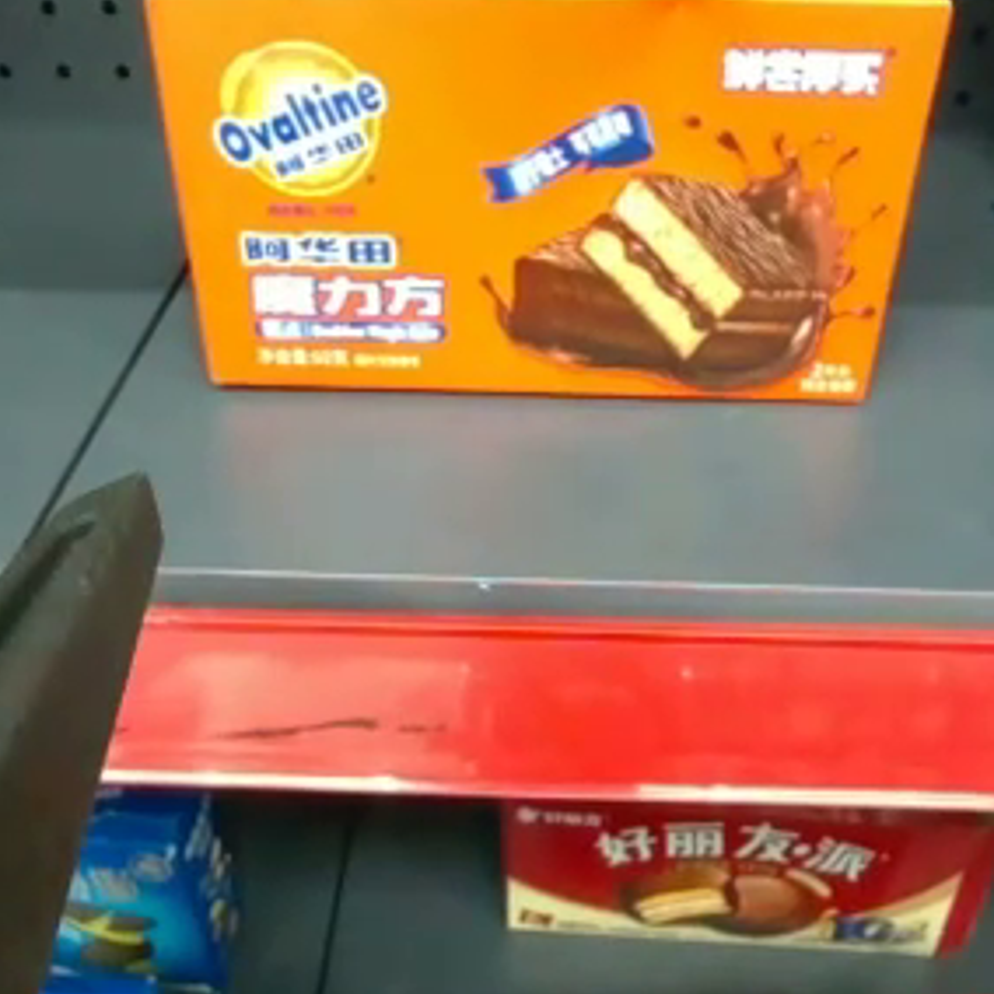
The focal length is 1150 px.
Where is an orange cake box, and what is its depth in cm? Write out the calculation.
Position in the image: (547, 162)
Edges: (172, 161), (913, 181)
Size in the image = √((913 − 172)² + (181 − 161)²) = 741 px
Actual size ≈ 18.5 cm
Depth = focal length × actual size / size in the image = 1150 × 18.5 / 741 = 28.7 cm
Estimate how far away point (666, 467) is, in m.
0.288
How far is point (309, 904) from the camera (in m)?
0.664
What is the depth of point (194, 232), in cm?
29.5
